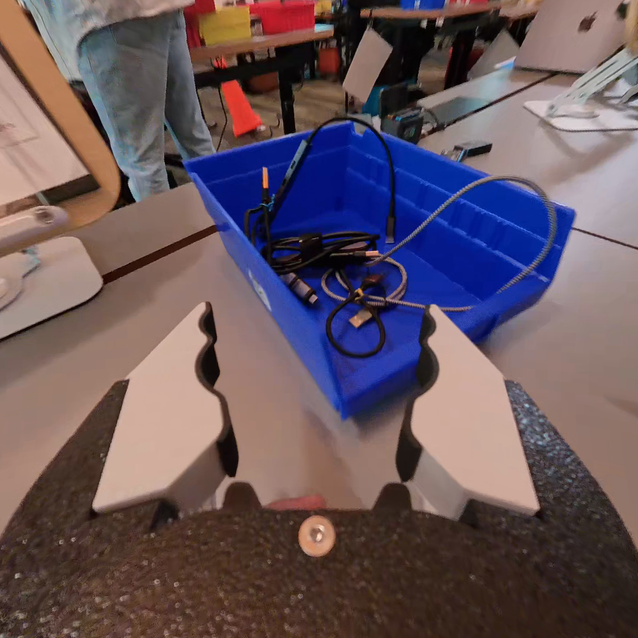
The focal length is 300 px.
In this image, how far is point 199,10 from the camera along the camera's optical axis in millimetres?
1341

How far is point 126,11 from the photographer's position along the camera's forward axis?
2.886ft

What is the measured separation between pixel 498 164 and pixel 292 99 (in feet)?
6.530

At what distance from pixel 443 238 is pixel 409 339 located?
0.393ft

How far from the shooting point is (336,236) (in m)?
0.341

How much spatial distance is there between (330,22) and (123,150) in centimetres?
456.4

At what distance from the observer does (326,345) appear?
160 mm

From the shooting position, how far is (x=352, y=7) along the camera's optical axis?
2.787m

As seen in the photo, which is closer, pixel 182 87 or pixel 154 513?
pixel 154 513

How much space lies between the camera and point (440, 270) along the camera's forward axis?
1.071 ft

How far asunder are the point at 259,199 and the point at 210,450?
354 mm

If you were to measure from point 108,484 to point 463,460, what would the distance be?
0.249 ft

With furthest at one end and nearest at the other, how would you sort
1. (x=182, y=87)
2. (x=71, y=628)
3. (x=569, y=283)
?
(x=182, y=87), (x=569, y=283), (x=71, y=628)

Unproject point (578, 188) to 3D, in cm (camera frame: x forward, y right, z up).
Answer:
(46.2, 39.7, 19.8)

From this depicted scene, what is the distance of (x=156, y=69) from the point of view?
103.0 centimetres

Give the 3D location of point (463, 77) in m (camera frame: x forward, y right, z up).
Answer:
(3.320, 1.558, 2.586)

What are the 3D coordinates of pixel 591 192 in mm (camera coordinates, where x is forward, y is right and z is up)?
(449, 405, 187)

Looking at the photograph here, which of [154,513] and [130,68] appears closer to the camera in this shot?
[154,513]

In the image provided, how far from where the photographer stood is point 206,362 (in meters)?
0.097

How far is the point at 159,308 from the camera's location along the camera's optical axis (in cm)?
31.4

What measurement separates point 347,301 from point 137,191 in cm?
128.8

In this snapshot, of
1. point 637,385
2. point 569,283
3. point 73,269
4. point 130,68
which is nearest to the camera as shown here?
point 637,385

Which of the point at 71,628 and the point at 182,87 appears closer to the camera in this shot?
the point at 71,628
